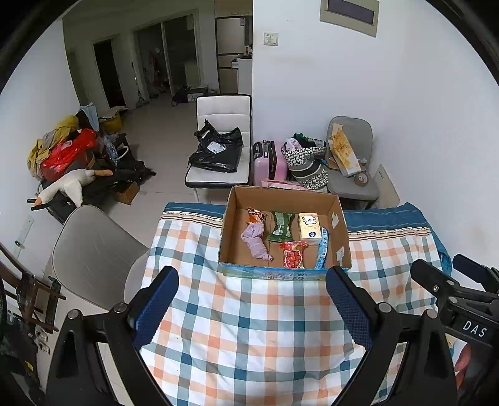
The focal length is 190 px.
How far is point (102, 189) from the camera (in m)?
1.29
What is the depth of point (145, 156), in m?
2.10
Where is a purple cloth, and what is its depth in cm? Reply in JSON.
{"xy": [253, 231], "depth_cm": 51.9}
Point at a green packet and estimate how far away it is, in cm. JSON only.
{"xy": [281, 234], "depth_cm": 55.2}
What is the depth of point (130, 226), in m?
1.46
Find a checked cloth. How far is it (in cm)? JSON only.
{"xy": [231, 341], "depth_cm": 38.8}
